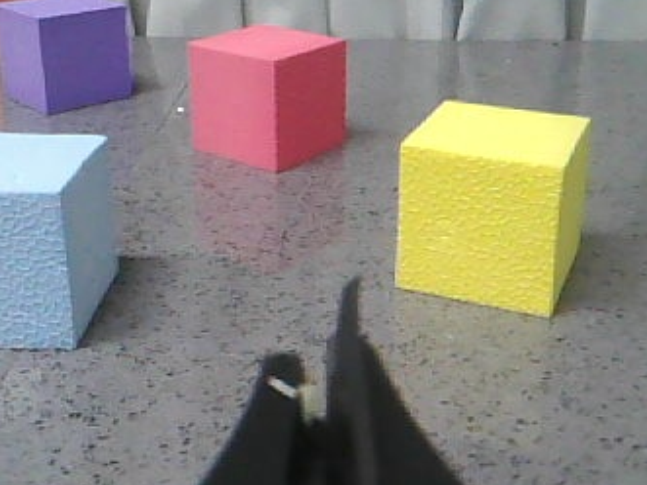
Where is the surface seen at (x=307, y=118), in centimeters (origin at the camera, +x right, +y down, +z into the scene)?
(-0.8, -6.5, 50.1)

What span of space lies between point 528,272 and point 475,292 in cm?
2.2

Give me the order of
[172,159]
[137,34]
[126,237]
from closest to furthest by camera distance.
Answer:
[126,237] < [172,159] < [137,34]

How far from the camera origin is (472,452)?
287 millimetres

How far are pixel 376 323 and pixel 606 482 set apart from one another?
10.4cm

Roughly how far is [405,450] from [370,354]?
2.5 cm

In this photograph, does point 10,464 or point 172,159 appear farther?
point 172,159

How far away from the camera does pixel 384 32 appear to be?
773 mm

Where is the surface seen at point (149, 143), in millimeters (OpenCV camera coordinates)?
(-97, -55, 531)

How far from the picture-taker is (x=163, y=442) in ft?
0.95

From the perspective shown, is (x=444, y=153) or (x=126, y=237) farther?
(x=126, y=237)

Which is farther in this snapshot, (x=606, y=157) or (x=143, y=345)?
(x=606, y=157)

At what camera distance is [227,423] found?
0.30m

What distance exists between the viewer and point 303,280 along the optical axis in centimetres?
38.4

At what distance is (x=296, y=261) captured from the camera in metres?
0.40

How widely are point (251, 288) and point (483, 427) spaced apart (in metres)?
0.12

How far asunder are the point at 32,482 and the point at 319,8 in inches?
21.98

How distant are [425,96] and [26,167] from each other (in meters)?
0.33

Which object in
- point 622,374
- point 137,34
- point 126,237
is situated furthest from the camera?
point 137,34

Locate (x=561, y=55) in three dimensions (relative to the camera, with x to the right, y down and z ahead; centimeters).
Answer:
(17.8, -14.0, 71.5)

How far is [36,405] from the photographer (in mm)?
308

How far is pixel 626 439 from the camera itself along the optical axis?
293 mm

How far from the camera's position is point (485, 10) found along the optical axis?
2.470ft
